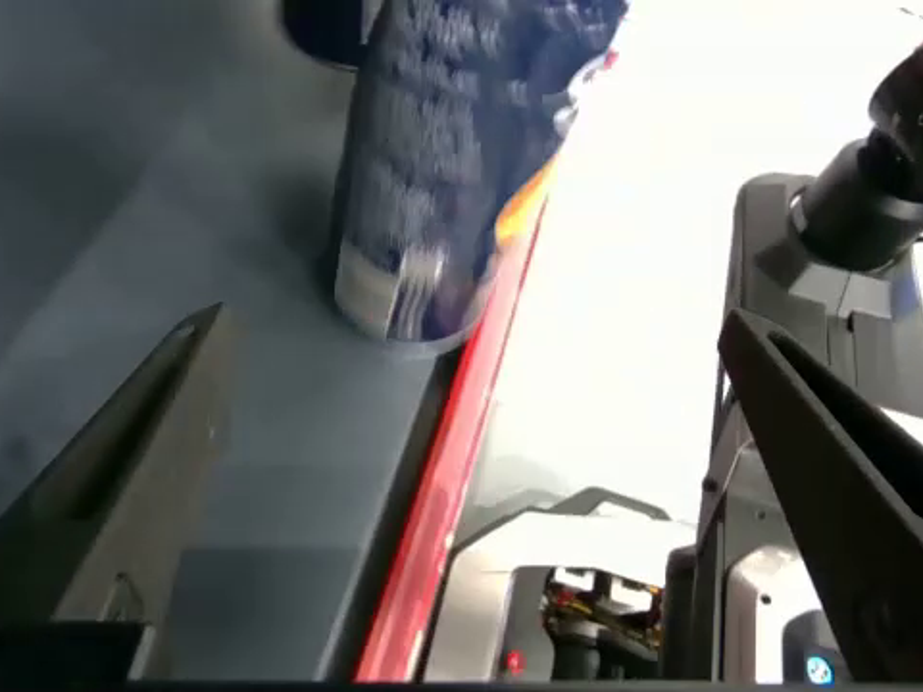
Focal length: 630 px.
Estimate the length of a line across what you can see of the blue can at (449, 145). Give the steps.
True size ≈ 4.8 cm
Endpoints: (354, 100), (523, 180)
Apparent size = √((523 − 354)² + (180 − 100)²) = 187 px
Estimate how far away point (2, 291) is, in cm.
21.4
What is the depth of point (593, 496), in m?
1.046
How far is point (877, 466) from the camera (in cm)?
9.1
